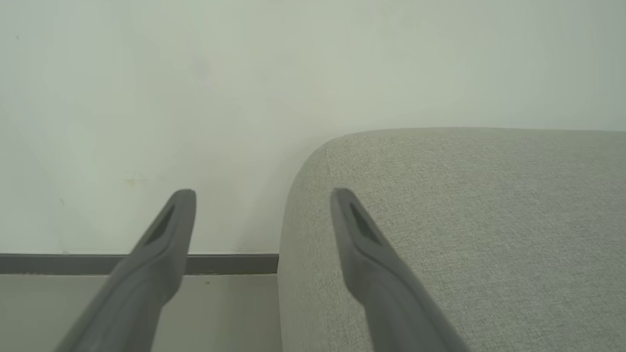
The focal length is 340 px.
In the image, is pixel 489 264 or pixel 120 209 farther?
pixel 120 209

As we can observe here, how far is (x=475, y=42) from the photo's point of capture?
1.526ft

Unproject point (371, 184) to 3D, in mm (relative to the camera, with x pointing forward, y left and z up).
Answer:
(326, -55, -8)

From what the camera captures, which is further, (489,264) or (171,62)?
(171,62)

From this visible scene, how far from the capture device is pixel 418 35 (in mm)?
453

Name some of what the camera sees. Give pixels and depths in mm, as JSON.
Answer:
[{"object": "pale wall", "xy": [108, 52], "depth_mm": 413}]

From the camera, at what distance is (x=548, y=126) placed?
0.54 meters

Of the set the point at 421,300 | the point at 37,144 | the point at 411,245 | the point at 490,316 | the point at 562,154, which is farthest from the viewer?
the point at 37,144

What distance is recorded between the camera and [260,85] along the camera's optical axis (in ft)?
1.51

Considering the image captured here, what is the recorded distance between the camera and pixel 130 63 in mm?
425

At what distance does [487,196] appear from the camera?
0.29 m

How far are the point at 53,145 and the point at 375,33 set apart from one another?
487 millimetres

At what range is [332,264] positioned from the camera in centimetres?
28.0

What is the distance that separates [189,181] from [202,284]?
0.22m

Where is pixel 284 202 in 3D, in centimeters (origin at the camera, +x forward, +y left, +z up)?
(57.0, 4.8, -4.5)

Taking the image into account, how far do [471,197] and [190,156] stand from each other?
1.258 ft

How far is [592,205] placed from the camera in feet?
0.94

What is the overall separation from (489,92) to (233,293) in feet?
1.73
